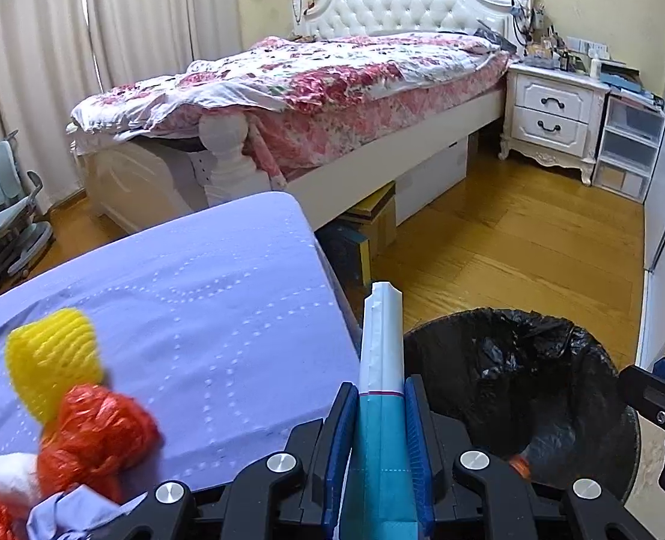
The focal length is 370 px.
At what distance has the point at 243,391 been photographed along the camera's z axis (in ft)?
0.59

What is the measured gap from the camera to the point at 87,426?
5.15 inches

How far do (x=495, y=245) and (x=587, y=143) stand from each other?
903 millimetres

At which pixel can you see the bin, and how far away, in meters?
[525,372], 0.339 meters

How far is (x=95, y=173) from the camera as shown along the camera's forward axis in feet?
5.38

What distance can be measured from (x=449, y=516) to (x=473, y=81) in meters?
1.62

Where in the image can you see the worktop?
(195, 288)

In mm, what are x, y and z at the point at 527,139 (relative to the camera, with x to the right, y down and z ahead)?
(986, -708, 1644)

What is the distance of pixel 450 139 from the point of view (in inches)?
53.87

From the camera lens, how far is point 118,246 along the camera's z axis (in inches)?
13.21

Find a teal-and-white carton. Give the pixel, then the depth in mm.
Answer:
(379,378), 111 mm

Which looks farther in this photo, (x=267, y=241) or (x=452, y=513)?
(x=267, y=241)

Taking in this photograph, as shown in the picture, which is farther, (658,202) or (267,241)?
(658,202)

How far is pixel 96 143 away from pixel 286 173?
99.9 cm

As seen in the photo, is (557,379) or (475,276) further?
(475,276)

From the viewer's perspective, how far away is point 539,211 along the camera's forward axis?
1.37 meters

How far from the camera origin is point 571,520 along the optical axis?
46 mm

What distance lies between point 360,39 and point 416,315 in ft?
5.12

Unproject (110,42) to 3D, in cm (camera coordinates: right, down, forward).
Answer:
(-171.6, -172.7, 200.3)

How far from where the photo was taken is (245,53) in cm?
209.3
